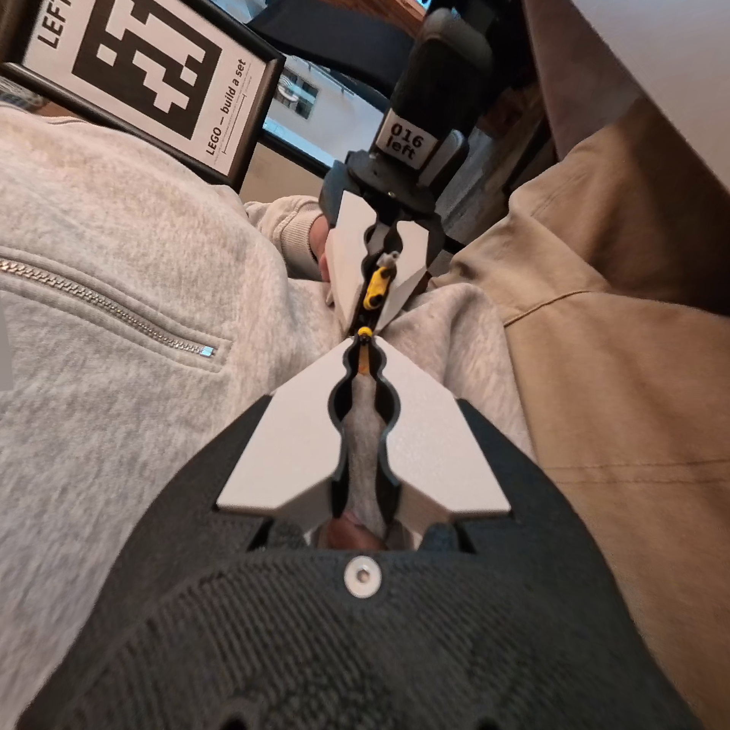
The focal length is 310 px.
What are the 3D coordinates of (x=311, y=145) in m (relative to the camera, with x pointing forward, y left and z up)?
(3.957, 0.690, 2.841)

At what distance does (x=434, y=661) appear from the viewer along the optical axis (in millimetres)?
41

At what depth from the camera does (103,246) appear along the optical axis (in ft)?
0.522

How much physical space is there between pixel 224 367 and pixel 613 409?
0.182 metres

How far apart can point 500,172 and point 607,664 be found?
1886 mm

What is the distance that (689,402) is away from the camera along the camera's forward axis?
11.3 centimetres

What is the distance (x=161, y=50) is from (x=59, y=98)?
0.520ft

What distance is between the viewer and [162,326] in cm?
15.7

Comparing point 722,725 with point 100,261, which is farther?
point 100,261

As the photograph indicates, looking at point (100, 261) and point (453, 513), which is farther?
point (100, 261)

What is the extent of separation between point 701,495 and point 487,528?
9.8 centimetres

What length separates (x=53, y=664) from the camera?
0.094 meters

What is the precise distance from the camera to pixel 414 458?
0.075 metres

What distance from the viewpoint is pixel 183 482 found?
0.225 feet

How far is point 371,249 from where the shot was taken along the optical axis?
218 mm

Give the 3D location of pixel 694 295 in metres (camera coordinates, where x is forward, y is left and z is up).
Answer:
(0.168, -0.181, 0.038)

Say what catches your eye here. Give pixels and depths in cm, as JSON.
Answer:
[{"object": "grey zip hoodie", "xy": [118, 256], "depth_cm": 16.1}, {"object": "square marker", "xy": [157, 79], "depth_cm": 46.0}]

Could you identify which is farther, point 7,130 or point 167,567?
point 7,130
